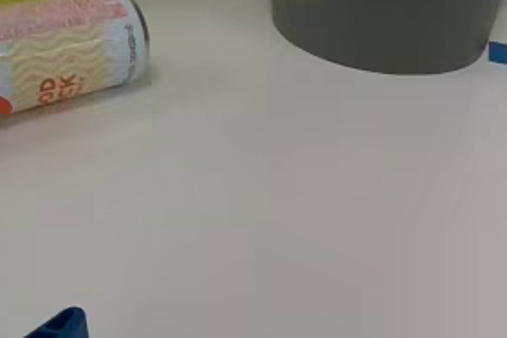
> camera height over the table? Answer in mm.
196 millimeters
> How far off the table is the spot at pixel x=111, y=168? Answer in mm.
0 millimeters
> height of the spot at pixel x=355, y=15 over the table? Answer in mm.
36 millimeters
